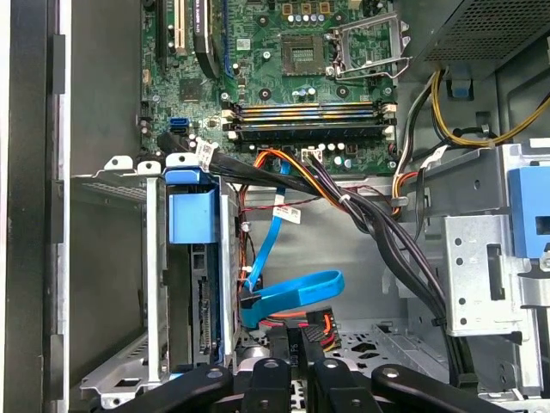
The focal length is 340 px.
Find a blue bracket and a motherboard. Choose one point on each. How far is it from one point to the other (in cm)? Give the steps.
Blue bracket: at (312, 288), depth ≈ 19.9 cm
Motherboard: at (241, 73), depth ≈ 32.9 cm
Difference in the image plane ≈ 18.7 cm
Depth difference = 32.9 − 19.9 = 13.0 cm
Distance = √(difference in the image plane² + depth difference²) = √(18.7² + 13.0²) = 22.8 cm
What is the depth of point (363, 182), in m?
0.331
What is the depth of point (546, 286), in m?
0.167
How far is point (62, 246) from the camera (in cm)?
16.8
